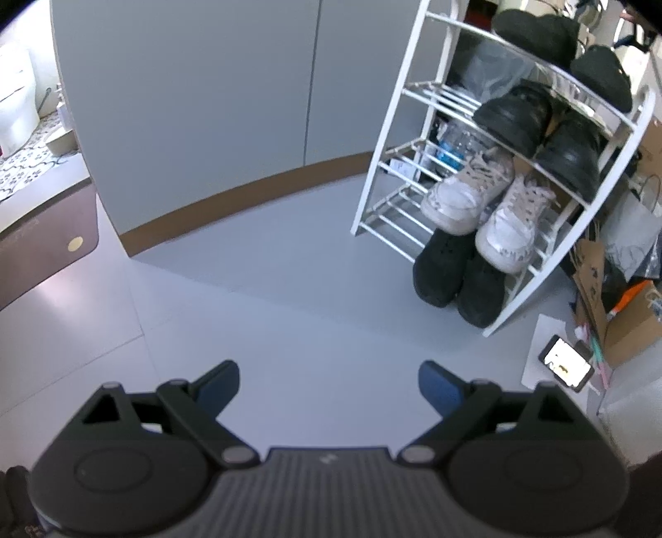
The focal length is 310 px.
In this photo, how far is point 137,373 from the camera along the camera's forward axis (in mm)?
482

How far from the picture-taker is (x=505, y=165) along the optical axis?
1.500 feet

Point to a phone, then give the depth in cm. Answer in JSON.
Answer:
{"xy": [566, 363], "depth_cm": 54.4}

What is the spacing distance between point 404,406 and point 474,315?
0.22 meters

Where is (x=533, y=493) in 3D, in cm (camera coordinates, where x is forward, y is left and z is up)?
(3.8, -3.9, -3.9)

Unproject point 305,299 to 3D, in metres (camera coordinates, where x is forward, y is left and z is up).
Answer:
(0.623, 0.046, -0.019)

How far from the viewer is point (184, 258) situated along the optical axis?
647 millimetres

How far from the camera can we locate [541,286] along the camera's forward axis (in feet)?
2.41

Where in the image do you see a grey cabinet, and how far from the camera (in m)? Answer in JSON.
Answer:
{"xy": [207, 124], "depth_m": 0.495}

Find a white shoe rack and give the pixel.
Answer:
(521, 286)

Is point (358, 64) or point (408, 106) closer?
point (358, 64)

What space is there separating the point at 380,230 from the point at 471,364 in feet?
1.29

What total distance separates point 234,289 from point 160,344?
19.3 centimetres

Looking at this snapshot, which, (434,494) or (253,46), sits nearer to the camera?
(434,494)

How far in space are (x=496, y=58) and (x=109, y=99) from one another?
1028mm

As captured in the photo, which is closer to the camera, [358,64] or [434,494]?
[434,494]

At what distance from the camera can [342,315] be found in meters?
0.61

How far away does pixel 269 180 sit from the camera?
709mm

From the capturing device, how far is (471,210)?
453 mm

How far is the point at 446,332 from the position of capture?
0.62 m
